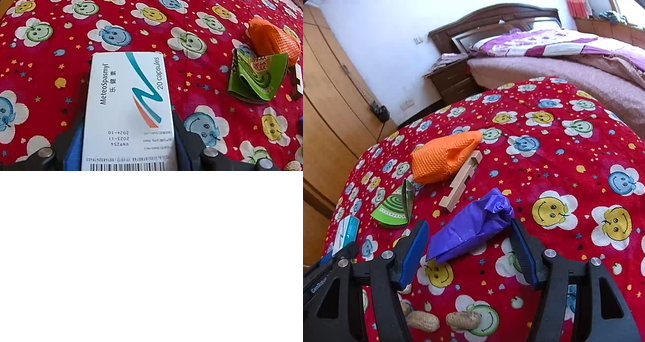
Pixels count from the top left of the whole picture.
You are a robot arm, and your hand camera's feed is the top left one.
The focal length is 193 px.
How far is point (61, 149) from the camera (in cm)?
7.5
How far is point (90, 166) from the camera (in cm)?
8.2
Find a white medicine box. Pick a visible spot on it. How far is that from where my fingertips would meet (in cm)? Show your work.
Where the fingertips would meet: pixel (130, 116), depth ≈ 13.1 cm
White medicine box: pixel (130, 119), depth ≈ 10.0 cm
Forward = object depth − fingertip depth = 10.0 − 13.1 = -3.1 cm
Right of the fingertips ≈ 0.0 cm
Down from the fingertips ≈ -0.6 cm
Distance = √(forward² + right² + down²) = √((-3.1)² + 0.0² + (-0.6)²) = 3.2 cm
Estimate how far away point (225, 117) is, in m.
0.132
